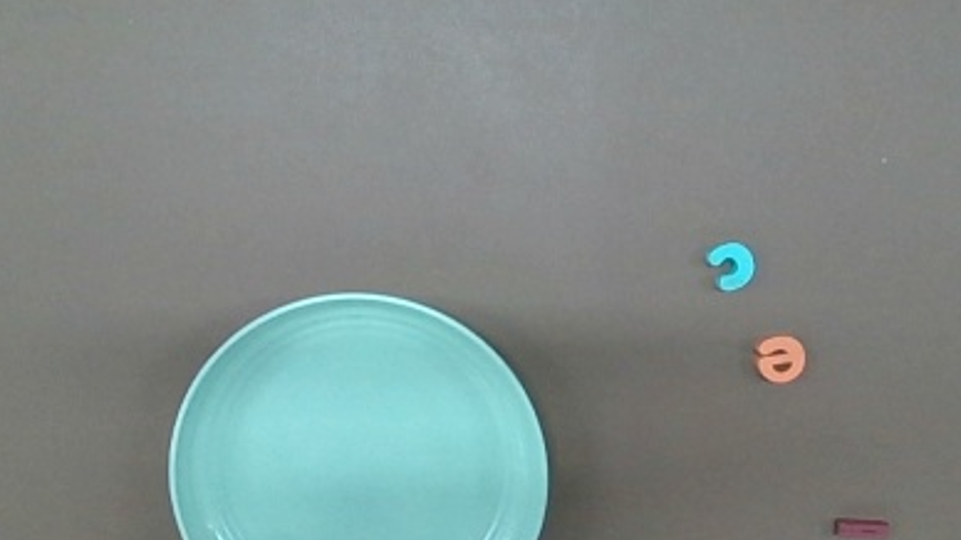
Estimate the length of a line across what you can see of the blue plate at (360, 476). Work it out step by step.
Actual span ≈ 19.6 cm
Edges: (172, 475), (546, 475)
Span in pixels = 546 − 172 = 374 px
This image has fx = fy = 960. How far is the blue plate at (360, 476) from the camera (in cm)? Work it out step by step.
Distance = focal length × actual span / span in pixels = 960 × 19.6 / 374 = 50.3 cm
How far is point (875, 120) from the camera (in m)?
0.49
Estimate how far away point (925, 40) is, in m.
0.48
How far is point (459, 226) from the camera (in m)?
0.50
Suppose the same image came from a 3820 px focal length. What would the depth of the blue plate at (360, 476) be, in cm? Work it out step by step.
Distance = focal length × actual span / span in pixels = 3820 × 19.6 / 374 = 200.2 cm
